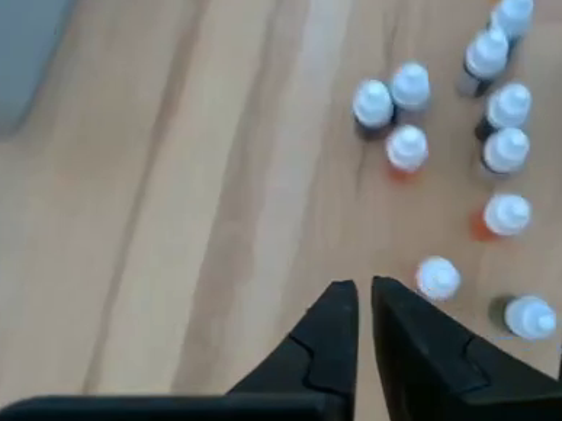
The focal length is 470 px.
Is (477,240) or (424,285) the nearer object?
(424,285)

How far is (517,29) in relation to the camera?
0.685ft

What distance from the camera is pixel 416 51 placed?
24.8 centimetres

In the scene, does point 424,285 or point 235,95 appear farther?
point 235,95

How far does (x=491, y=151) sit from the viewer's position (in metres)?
0.20

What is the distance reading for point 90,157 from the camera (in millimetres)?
272

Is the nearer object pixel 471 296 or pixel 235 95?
pixel 471 296

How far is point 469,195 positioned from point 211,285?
5.59 inches

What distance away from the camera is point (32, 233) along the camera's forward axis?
272 millimetres

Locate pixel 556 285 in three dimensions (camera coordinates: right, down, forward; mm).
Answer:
(136, 37, 222)

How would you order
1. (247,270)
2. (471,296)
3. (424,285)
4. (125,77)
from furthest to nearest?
1. (125,77)
2. (247,270)
3. (471,296)
4. (424,285)

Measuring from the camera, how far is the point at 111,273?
0.858 ft

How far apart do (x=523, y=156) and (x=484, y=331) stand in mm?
89

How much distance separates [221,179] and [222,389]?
11.0cm

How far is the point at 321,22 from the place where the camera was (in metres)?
0.26

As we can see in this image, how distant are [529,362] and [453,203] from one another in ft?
0.28

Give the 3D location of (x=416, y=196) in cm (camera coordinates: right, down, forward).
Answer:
(7.0, -0.7, 23.9)

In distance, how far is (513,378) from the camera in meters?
0.06

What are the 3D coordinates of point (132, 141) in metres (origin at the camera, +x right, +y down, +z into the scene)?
(-0.082, -0.039, 0.269)

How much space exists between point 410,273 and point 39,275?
7.90 inches

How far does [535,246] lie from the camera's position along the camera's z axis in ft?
0.74

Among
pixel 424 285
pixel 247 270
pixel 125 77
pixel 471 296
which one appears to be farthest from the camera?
pixel 125 77

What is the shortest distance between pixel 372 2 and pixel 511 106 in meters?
0.10
